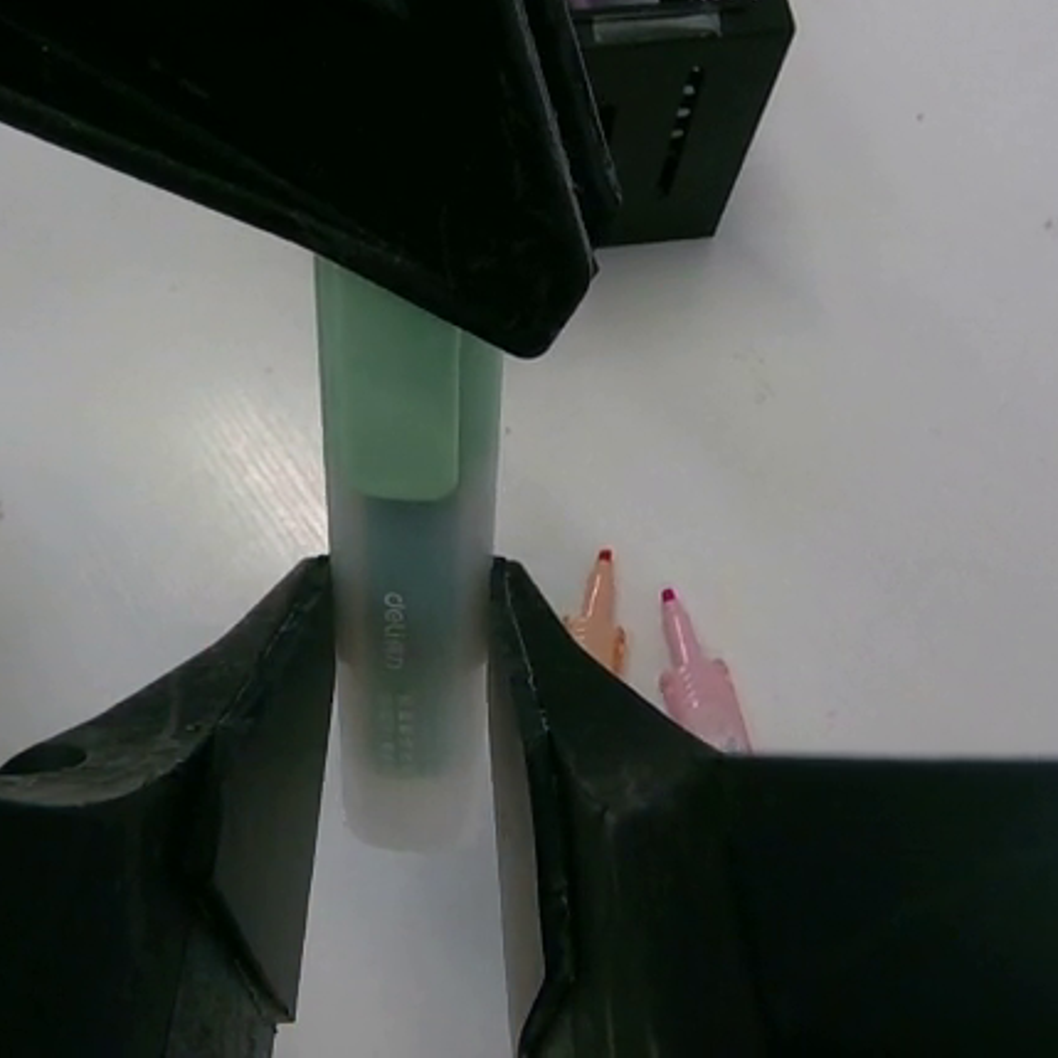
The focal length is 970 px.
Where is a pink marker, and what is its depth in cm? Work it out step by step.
Location: (699, 686)
Edge pixels: (660, 684), (727, 664)
Span in the image = sqrt((727 - 660)^2 + (684 - 664)^2) = 70 px
Physical span ≈ 2.7 cm
Depth = focal length * physical span / span in the image = 970 * 2.7 / 70 = 37.4 cm
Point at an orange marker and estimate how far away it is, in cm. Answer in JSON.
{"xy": [600, 615], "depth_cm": 38.3}
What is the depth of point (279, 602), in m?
0.121
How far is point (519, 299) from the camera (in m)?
0.102
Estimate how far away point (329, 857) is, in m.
0.361
